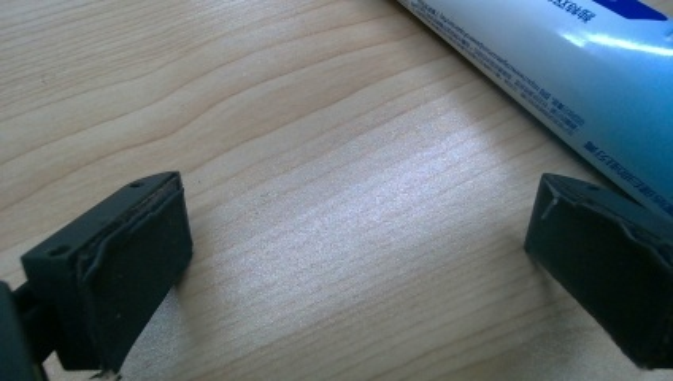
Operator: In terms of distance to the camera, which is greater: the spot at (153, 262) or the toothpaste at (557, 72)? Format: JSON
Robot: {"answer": "toothpaste at (557, 72)"}
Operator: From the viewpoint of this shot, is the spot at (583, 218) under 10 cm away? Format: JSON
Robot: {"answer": true}
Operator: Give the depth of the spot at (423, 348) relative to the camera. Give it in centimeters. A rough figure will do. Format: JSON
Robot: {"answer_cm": 9}
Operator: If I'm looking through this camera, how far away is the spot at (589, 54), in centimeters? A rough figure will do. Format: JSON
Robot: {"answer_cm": 9}
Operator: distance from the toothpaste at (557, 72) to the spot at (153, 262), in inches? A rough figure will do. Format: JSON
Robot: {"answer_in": 4}
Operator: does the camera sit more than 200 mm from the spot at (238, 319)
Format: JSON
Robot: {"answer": false}
